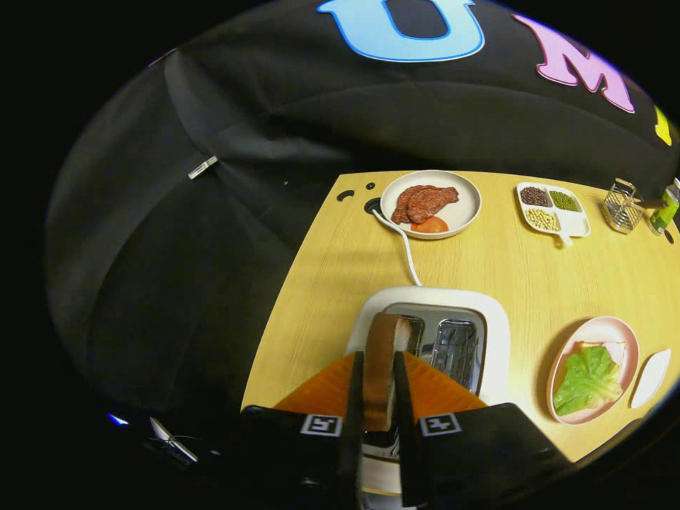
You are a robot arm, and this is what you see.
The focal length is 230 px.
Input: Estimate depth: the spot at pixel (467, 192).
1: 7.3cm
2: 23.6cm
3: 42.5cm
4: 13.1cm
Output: 3
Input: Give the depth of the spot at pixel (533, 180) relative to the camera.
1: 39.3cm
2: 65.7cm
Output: 1
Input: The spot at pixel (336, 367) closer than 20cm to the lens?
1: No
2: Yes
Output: 2
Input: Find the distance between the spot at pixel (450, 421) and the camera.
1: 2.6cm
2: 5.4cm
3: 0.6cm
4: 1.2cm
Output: 2
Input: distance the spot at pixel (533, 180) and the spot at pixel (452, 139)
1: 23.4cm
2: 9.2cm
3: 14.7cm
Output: 1
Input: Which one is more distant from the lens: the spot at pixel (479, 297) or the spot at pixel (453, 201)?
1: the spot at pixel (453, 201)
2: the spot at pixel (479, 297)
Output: 1
